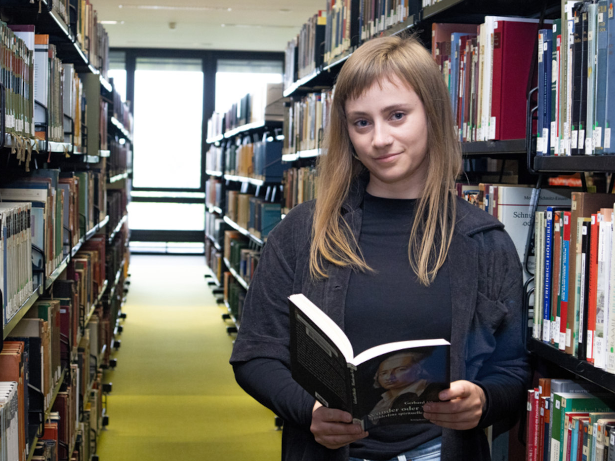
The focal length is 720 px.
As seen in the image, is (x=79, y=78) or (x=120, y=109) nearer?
(x=79, y=78)

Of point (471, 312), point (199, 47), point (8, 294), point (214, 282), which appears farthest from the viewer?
point (199, 47)

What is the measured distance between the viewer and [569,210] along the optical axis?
1.44m

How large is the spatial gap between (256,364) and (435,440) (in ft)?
1.16

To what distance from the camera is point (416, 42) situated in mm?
1370

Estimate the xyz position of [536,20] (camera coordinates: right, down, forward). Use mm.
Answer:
(546, -500, 1714)

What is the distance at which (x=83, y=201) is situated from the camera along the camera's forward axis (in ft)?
11.5

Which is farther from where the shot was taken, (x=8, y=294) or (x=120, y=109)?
(x=120, y=109)

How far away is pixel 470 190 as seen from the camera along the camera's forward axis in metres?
1.91

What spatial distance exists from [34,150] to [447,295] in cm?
154

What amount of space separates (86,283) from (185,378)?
1.62 metres

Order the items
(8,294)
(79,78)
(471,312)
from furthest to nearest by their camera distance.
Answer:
(79,78)
(8,294)
(471,312)

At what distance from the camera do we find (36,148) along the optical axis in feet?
7.10

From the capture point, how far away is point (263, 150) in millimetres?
5454

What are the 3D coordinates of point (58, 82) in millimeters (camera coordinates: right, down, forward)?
(-937, -557, 2696)

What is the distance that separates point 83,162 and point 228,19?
4711mm

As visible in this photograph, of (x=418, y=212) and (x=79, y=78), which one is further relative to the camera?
(x=79, y=78)

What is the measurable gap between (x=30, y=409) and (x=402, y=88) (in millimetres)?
1563

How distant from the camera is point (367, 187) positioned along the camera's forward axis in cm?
143

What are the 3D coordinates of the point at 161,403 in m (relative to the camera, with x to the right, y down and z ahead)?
(-0.90, 1.06, 4.42)

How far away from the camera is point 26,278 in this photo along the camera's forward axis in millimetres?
2048

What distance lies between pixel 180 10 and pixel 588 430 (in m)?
7.66

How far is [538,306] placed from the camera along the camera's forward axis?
1.49m
